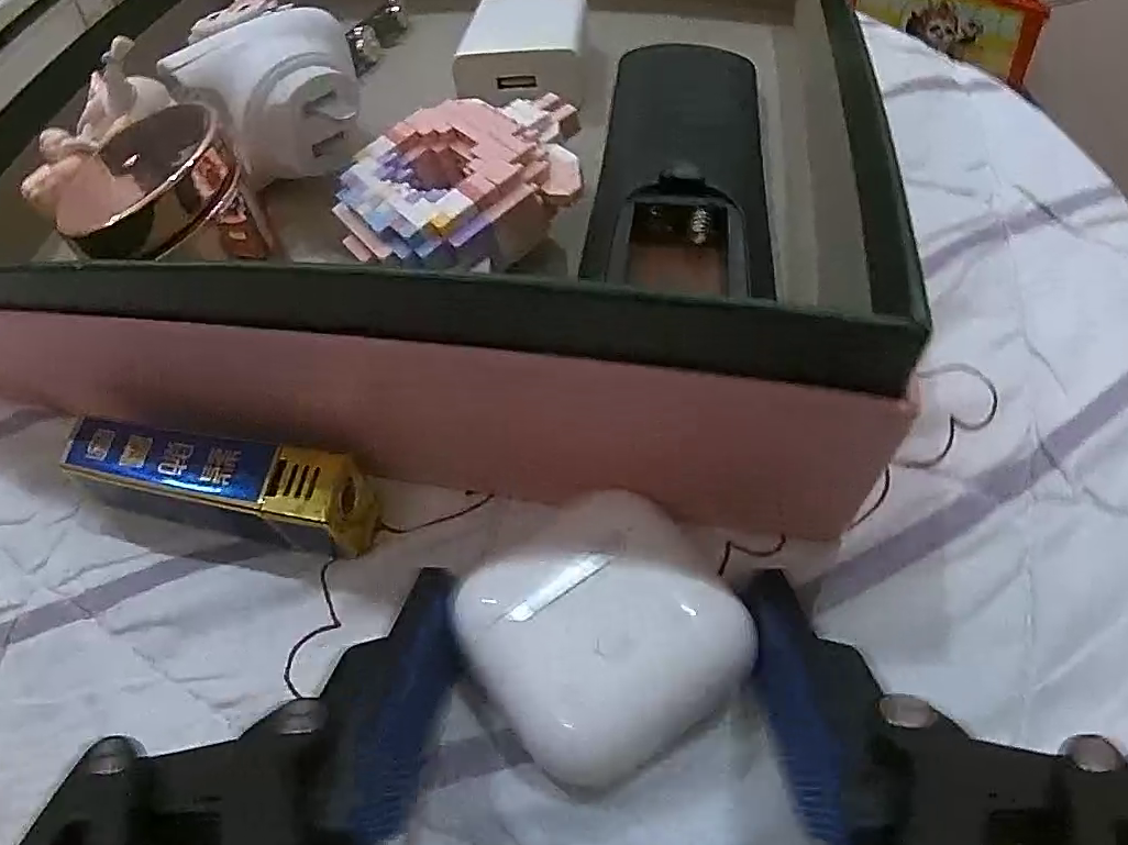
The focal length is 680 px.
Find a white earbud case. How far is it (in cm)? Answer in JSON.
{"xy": [606, 659], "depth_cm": 9.8}
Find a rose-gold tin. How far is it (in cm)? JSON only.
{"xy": [155, 192], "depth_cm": 11.0}
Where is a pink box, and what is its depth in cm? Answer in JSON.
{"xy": [413, 374], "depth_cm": 10.1}
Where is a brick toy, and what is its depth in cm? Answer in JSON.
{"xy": [457, 187], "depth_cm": 14.2}
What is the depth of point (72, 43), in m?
0.177
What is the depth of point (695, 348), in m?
0.088
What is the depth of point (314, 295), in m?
0.092
